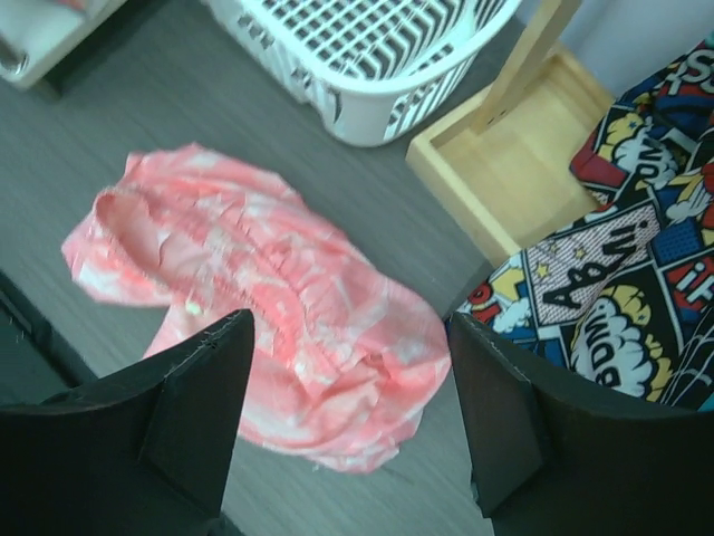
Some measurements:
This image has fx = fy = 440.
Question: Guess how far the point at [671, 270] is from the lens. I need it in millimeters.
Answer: 362 mm.

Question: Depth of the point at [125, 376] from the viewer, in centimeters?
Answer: 8.6 cm.

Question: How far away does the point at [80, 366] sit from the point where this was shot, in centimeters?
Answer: 48.6 cm.

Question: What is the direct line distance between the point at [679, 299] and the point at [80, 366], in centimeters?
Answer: 59.1 cm.

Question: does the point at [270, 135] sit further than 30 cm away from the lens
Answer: Yes.

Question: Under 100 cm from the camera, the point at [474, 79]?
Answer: Yes.

